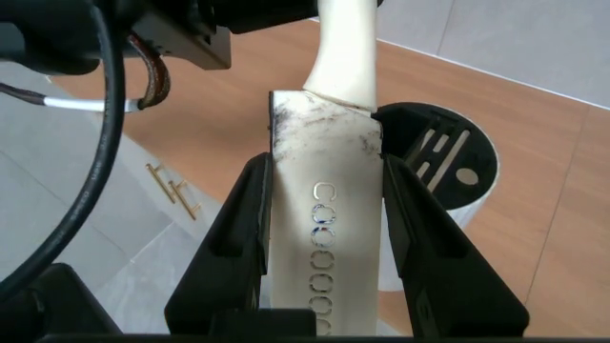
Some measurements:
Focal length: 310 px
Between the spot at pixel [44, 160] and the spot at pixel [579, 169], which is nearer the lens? The spot at pixel [579, 169].
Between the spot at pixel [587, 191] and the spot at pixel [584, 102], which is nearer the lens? The spot at pixel [587, 191].
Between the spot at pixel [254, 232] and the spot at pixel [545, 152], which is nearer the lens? The spot at pixel [254, 232].
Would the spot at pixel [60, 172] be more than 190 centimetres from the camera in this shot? No.
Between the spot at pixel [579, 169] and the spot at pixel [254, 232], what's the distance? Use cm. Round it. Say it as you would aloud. Sixty-six centimetres.
